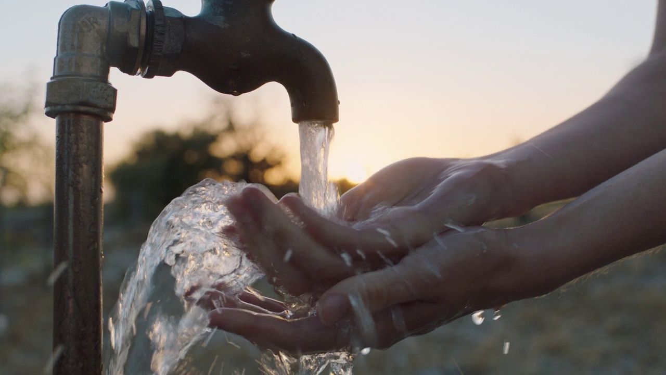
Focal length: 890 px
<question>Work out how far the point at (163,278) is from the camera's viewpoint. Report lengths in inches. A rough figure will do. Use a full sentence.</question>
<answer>The point at (163,278) is at a depth of 22 inches.</answer>
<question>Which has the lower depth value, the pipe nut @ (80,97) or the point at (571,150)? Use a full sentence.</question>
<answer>Of the pipe nut @ (80,97) and the point at (571,150), the shallower in depth is the pipe nut @ (80,97).</answer>
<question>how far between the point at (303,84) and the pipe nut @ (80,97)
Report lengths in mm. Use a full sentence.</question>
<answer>Between the point at (303,84) and the pipe nut @ (80,97), the distance is 134 millimeters.</answer>
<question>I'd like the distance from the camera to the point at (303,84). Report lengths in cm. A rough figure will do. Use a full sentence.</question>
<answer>The z-distance from the camera to the point at (303,84) is 53 centimeters.</answer>
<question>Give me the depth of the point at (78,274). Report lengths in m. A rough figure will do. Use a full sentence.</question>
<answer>The camera is separated from the point at (78,274) by 0.47 meters.</answer>
